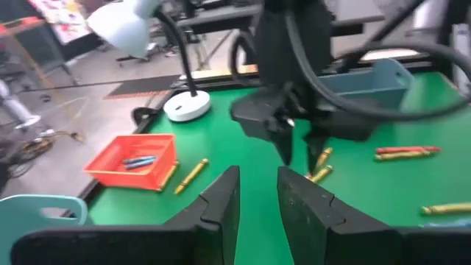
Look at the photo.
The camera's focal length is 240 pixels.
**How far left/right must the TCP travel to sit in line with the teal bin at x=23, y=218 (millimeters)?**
313mm to the left.

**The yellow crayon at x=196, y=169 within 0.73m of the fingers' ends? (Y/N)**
Y.

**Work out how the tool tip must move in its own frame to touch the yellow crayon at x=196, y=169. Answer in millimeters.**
90mm to the left, 165mm down and 312mm forward.

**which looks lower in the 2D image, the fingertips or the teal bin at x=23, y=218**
The teal bin at x=23, y=218.

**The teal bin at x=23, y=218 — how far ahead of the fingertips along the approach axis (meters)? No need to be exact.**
0.18m.

